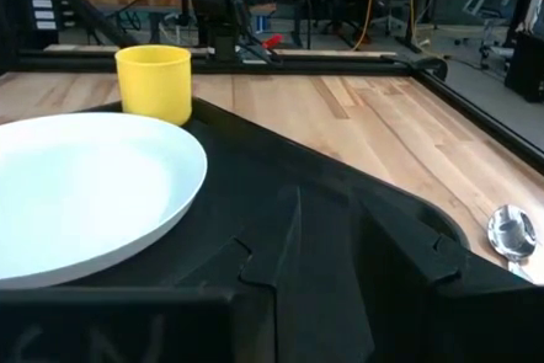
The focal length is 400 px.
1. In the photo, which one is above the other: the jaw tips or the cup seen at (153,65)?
In the photo, the cup seen at (153,65) is above the jaw tips.
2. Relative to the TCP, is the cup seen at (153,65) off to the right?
No
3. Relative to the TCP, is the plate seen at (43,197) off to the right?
No
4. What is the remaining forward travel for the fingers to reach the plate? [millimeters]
225 millimeters from the fingertips.
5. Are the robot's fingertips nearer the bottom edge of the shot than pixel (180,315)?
No.
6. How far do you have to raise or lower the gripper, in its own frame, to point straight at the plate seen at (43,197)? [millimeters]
It's 121 millimeters down in the gripper's frame.
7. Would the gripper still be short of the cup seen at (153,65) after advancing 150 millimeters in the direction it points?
Yes
